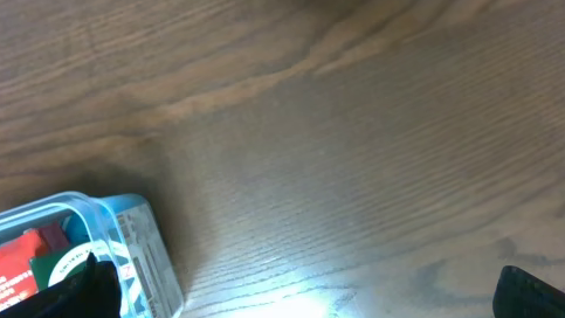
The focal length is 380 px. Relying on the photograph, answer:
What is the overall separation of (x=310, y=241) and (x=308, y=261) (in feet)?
0.056

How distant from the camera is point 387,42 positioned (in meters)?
0.306

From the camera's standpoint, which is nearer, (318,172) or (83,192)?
(318,172)

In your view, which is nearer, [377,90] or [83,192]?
[377,90]

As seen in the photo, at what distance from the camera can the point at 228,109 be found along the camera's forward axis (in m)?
0.322

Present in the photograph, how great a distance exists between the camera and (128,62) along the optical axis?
0.329 meters

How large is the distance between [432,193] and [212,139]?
7.42 inches

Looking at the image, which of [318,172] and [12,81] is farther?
[12,81]

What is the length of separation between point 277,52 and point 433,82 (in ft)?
0.428

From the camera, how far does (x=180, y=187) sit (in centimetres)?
32.8

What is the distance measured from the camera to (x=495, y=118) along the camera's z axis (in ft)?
0.979

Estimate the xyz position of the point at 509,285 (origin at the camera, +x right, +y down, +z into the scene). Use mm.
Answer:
(54, 30, 86)

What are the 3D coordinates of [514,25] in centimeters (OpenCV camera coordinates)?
(18.9, -10.9, 29.5)

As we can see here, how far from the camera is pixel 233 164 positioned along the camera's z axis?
32.3 cm

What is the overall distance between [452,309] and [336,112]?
0.190 meters

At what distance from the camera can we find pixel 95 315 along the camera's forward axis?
89 millimetres

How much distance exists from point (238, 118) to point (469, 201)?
8.02 inches

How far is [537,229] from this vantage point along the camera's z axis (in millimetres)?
297

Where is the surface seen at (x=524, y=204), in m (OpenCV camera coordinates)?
(0.199, 0.037, 0.298)

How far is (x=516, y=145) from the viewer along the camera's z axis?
11.70 inches

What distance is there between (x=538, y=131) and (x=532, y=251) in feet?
0.326
